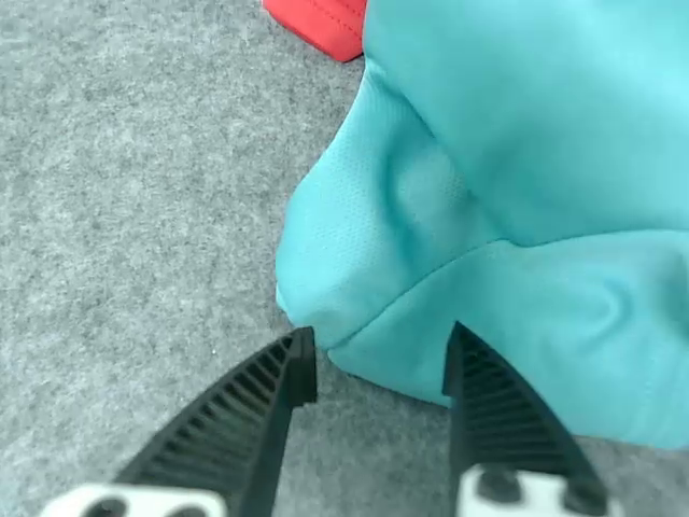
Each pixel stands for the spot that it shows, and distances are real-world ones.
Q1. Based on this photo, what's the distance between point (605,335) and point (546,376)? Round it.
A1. 0.02 m.

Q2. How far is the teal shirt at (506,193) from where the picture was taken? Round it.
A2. 0.12 m.

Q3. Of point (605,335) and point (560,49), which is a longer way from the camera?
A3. Point (605,335).

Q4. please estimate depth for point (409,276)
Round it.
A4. 0.15 m.

